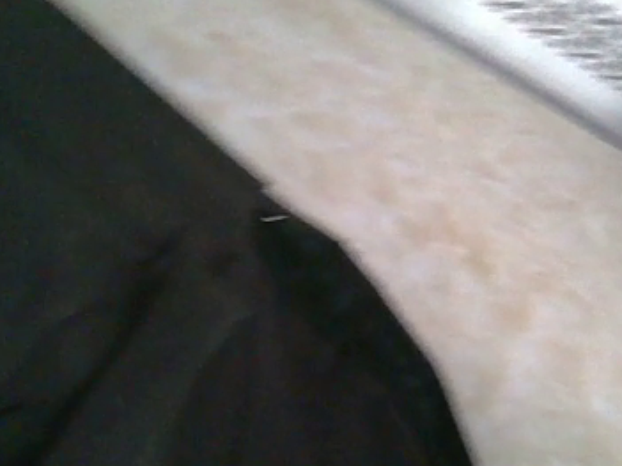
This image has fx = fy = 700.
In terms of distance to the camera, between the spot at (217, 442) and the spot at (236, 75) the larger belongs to the spot at (236, 75).
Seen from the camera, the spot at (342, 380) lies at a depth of 37.3 centimeters.
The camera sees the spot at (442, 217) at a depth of 59.4 centimeters.
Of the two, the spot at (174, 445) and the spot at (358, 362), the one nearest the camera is the spot at (174, 445).
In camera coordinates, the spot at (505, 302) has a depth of 60.4 centimeters.
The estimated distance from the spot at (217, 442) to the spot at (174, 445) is 2.8 centimeters.
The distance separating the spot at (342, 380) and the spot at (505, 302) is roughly 27.7 centimeters.
